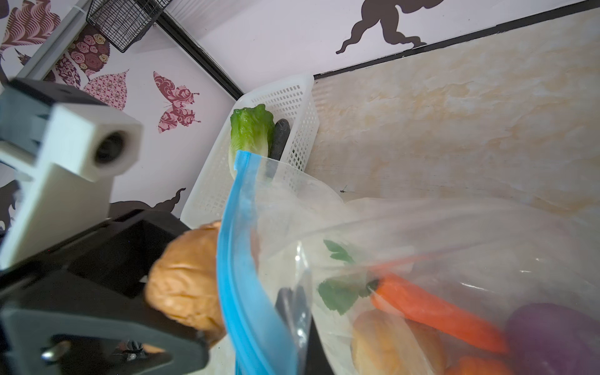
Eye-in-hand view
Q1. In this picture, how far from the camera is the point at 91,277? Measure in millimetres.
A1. 115 mm

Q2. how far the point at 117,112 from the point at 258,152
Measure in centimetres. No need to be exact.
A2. 35 cm

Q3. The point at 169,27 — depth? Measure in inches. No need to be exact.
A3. 26 in

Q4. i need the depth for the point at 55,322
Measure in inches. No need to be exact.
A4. 3 in

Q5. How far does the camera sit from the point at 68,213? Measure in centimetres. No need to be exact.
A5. 11 cm

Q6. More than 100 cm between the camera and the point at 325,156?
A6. no

